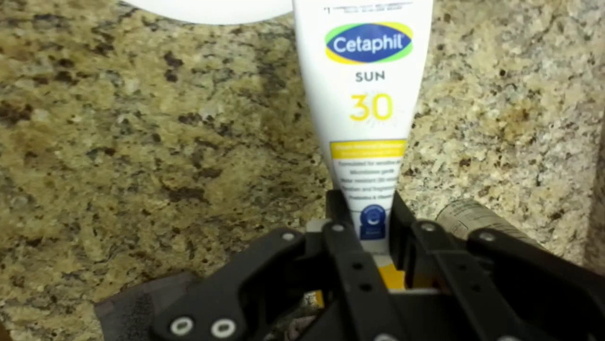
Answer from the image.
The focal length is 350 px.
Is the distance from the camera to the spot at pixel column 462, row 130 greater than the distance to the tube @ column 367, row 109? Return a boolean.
true
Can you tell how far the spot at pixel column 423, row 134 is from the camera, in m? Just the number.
0.28
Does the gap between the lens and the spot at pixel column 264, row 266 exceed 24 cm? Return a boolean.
false
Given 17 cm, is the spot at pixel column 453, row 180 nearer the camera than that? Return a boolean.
false
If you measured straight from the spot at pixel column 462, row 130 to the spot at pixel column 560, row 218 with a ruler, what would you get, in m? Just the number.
0.15
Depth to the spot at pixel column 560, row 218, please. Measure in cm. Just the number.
33
